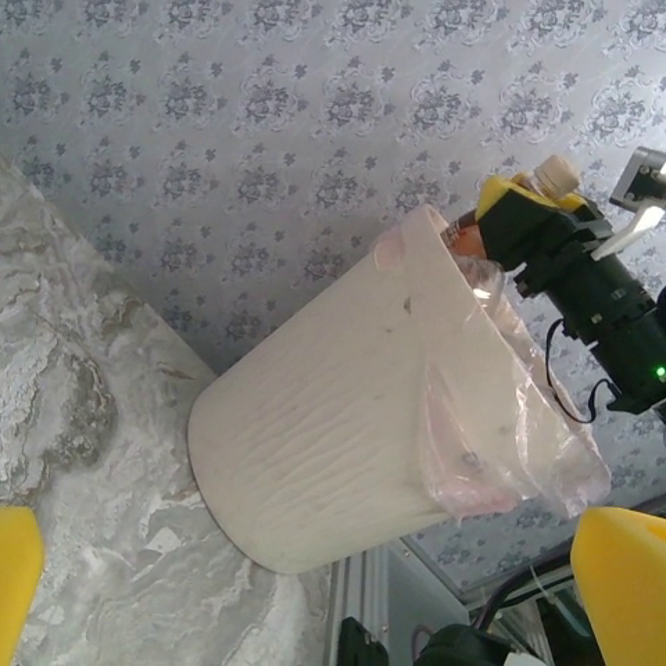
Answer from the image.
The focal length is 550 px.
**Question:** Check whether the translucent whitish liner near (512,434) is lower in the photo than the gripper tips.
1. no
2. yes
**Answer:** 1

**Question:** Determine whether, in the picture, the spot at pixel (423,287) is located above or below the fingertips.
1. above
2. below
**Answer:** 1

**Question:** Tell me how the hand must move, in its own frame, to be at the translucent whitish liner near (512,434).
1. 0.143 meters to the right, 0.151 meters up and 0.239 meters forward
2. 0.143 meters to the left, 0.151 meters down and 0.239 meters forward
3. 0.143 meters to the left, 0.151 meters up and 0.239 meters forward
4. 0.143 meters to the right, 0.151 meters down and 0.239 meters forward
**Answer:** 4

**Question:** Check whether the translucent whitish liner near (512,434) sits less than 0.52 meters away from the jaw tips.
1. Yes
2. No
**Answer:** 1

